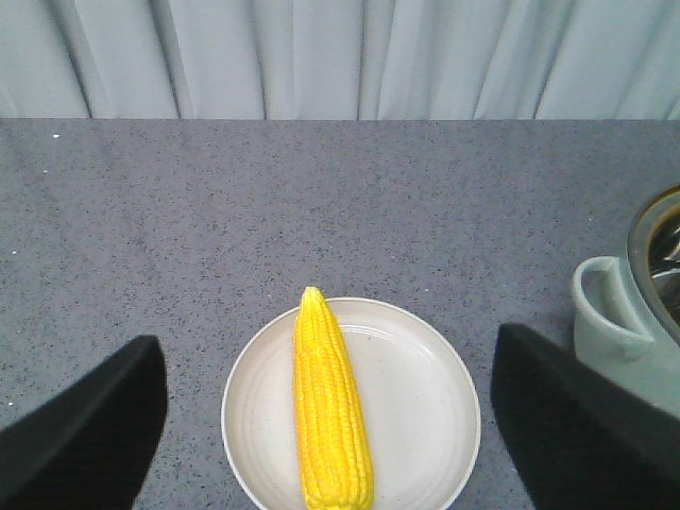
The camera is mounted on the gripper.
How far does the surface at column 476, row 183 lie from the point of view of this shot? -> around 630 mm
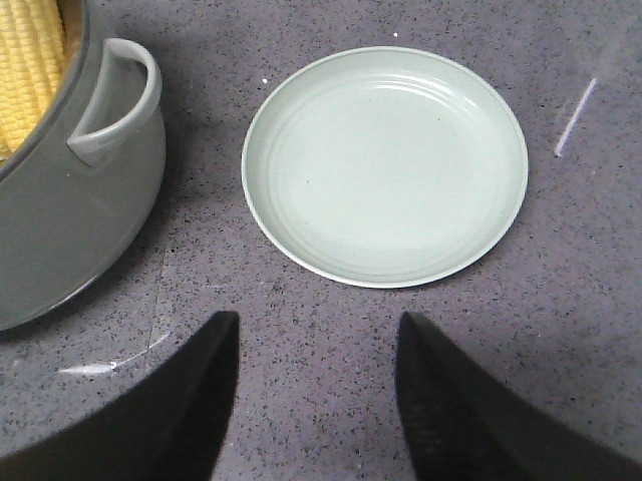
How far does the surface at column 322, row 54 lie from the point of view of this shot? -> around 430 mm
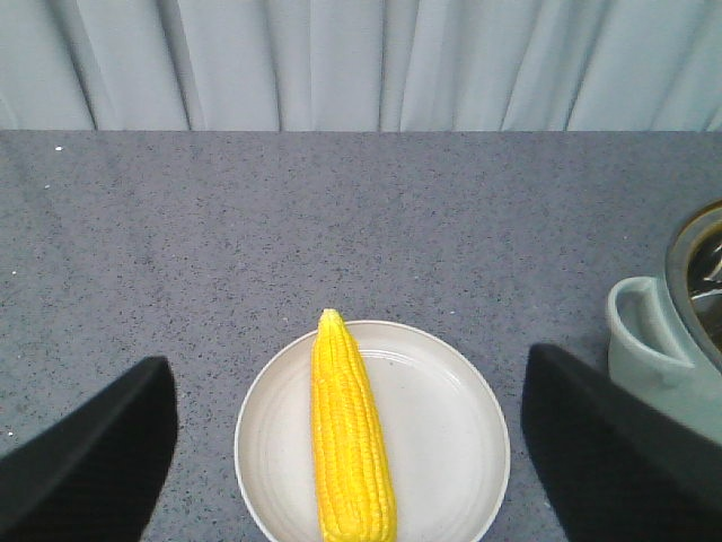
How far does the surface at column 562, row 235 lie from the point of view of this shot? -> around 587 mm
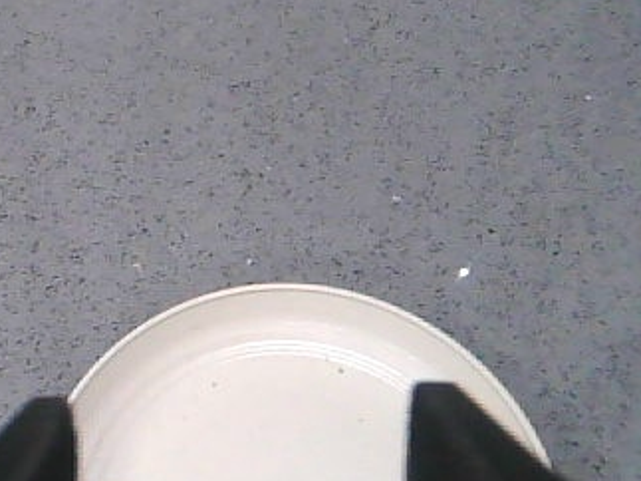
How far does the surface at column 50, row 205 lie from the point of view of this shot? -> around 472 mm
